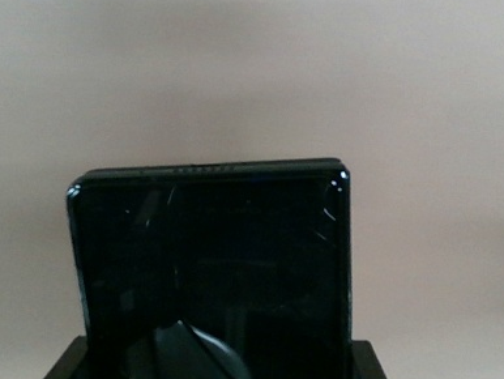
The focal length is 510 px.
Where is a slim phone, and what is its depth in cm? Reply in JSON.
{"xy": [214, 265], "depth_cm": 13.0}
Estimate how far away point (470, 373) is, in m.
0.41
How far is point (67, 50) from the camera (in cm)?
27.9
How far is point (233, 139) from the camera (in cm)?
31.0
